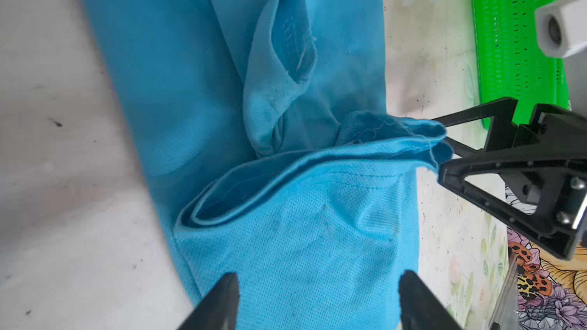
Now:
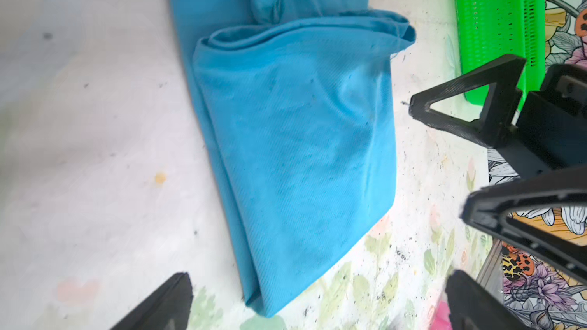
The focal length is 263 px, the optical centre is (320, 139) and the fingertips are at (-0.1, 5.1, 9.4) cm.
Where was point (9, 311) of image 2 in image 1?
out of view
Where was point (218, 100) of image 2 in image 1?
[210, 270]
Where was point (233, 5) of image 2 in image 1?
[225, 134]
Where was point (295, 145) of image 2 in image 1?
[307, 289]
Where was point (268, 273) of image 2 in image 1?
out of view
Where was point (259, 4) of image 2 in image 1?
[257, 136]
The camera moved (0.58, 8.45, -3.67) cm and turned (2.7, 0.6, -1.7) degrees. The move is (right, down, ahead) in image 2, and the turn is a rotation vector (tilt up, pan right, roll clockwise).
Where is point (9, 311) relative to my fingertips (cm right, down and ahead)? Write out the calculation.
Same point in image 1: out of view, so can't triangulate
Estimated depth: about 11.1 cm
Right of the camera: about -13.2 cm
Down from the camera: about 6.9 cm
Offset = (right, down, depth) - fingertips = (-13.2, 6.9, 11.1) - (-0.1, 5.1, 9.4) = (-13.1, 1.8, 1.7) cm
Between the fingers? no
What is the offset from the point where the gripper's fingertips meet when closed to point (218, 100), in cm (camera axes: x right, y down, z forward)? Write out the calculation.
Same point in image 1: (210, 270)
Lens distortion: small
Without the rotation = (210, 270) rotated by (-2.7, -0.6, 1.7) degrees = (200, 283)
Parallax in y = 283 - 100 = 183 px
Pixels from centre = 283 - 139 = 144 px
Depth = (focal length * move down - pixels from centre * move ahead) / parallax = (263 * 8.45 - 144 * (-3.67)) / 183 = (2222.35 - (-528.48)) / 183 = 2750.83 / 183 = 15.0 cm
Right of the camera: about -5.8 cm
Down from the camera: about -2.0 cm
Offset = (right, down, depth) - fingertips = (-5.8, -2.0, 15.0) - (-0.1, 5.1, 9.4) = (-5.7, -7.1, 5.6) cm
Between the fingers? no
